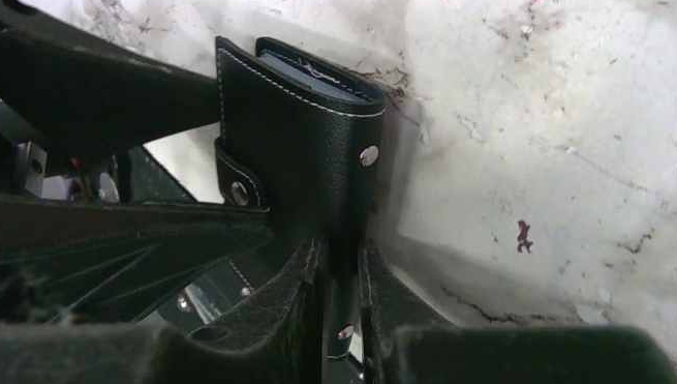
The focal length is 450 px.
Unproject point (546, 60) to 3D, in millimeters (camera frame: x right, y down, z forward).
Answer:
(49, -31, 103)

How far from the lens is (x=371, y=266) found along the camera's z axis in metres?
0.114

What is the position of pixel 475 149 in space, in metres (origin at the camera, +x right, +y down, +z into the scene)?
(0.038, -0.012, 0.122)

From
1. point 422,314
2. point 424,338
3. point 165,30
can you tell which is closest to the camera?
point 424,338

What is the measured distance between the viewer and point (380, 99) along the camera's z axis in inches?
5.02

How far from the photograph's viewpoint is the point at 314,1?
0.492ft

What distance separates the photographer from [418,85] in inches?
5.12

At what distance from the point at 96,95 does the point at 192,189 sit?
0.097 meters

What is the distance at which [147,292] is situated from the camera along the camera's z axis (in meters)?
0.151

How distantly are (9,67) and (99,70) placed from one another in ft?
0.083

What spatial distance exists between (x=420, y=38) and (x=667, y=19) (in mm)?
59

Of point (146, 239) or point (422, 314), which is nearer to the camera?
point (422, 314)

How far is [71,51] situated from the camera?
14.8 centimetres

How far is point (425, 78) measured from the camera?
0.128m

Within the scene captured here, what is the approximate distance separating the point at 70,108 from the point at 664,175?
183 mm

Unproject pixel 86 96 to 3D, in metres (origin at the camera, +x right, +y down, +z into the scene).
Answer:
(-0.089, -0.034, 0.163)

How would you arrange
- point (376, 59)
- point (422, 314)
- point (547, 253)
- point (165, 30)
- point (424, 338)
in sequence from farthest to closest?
point (165, 30)
point (376, 59)
point (547, 253)
point (422, 314)
point (424, 338)

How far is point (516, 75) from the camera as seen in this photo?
109mm

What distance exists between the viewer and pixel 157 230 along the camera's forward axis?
0.432ft

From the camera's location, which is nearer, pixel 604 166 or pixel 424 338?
pixel 424 338

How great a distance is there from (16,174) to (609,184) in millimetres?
195

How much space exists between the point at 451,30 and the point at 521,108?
0.028m

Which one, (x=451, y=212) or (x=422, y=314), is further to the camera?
(x=451, y=212)
